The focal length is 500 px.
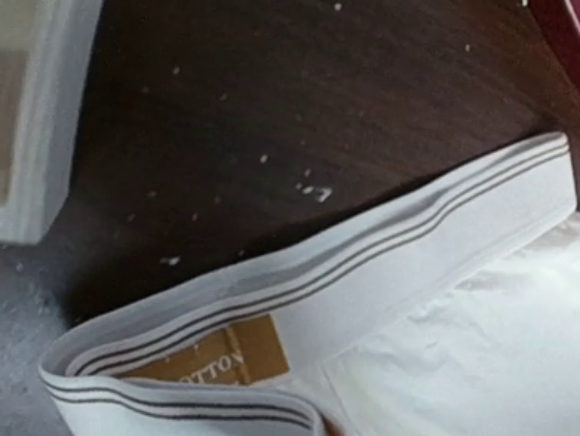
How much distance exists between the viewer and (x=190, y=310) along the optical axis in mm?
147

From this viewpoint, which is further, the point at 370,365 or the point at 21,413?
the point at 370,365

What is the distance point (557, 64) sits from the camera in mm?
178

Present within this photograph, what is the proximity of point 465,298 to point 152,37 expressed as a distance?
14.4cm

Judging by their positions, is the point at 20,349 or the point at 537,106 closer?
the point at 20,349

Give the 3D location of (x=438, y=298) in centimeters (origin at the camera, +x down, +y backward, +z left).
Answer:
(3.0, -17.8, -5.5)

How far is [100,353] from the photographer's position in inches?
5.25

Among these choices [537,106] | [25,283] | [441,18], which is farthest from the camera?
[537,106]

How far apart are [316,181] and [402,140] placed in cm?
3.3

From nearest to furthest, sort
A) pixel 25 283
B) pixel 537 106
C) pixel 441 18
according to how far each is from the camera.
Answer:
pixel 25 283 < pixel 441 18 < pixel 537 106

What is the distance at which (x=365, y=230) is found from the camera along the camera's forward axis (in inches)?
6.46

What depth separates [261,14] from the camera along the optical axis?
14.0 cm

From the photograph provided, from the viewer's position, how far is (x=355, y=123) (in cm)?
15.7

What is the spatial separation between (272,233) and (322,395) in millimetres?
62

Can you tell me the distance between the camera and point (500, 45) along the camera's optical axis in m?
0.167

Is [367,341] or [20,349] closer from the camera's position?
[20,349]

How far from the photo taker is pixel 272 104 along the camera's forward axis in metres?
0.148

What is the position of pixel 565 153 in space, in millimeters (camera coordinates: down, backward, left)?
(-28, -182, -113)

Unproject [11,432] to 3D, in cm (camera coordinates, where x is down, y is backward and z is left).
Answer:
(7.1, -14.3, 9.8)

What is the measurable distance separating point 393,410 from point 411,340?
0.031 m

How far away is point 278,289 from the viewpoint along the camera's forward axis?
15.7 cm

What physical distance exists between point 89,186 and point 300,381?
0.309 feet
